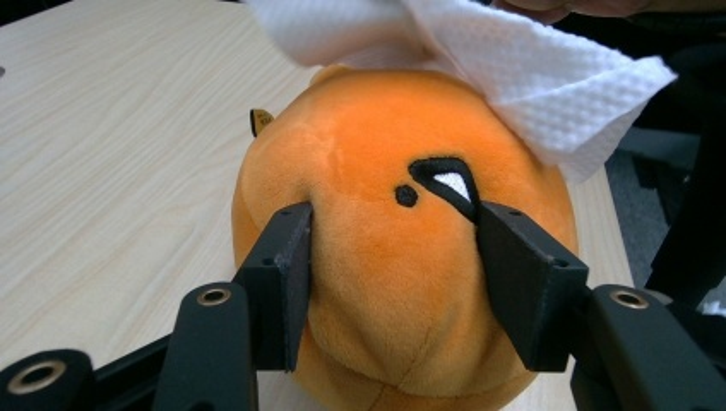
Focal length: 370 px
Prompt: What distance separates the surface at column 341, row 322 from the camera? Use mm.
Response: That's 83 mm.

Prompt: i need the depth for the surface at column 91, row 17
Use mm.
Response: Looks like 420 mm.

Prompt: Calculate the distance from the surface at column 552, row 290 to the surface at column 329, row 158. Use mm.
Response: My estimate is 58 mm.

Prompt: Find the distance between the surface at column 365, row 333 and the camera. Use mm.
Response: I'd say 80 mm.

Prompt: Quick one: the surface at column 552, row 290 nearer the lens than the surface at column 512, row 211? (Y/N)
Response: Y.

